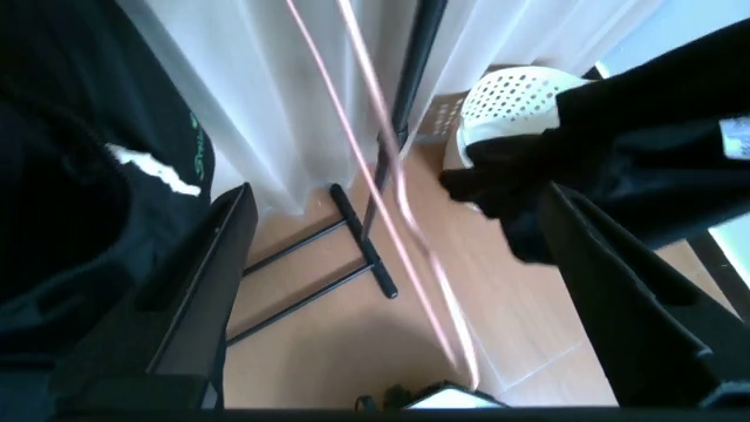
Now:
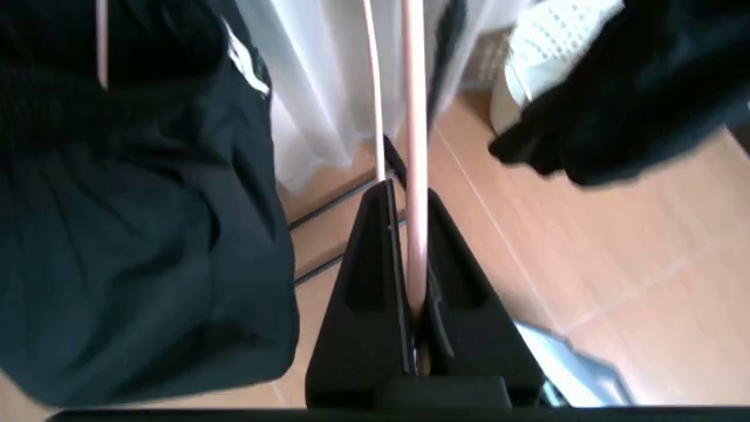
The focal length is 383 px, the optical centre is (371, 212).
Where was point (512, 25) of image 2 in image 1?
[465, 91]
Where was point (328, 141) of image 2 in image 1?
[277, 195]
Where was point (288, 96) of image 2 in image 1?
[233, 158]
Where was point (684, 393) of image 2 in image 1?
out of view
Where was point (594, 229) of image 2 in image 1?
[539, 286]
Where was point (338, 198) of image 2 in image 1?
[287, 249]
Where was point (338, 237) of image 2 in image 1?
[286, 288]
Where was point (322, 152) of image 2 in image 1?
[272, 202]
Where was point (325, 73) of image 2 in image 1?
[272, 139]
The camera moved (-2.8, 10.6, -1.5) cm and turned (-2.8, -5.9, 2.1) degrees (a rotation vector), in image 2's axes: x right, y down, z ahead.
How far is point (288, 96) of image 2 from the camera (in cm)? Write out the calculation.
Same point in image 1: (233, 158)
Lens distortion: small
Without the rotation = (233, 158) rotated by (2.8, 5.9, -2.1) degrees = (273, 145)
Parallax in y = 145 - 96 = 49 px
Pixels from centre = 145 - 212 = -67 px
Depth = (focal length * move down - pixels from centre * move ahead) / parallax = (383 * 10.6 - (-67) * (-1.5)) / 49 = (4059.8 - 100.5) / 49 = 3959.3 / 49 = 80.8 cm
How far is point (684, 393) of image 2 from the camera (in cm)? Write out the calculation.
Same point in image 1: out of view, so can't triangulate
Depth by eye: about 108.3 cm
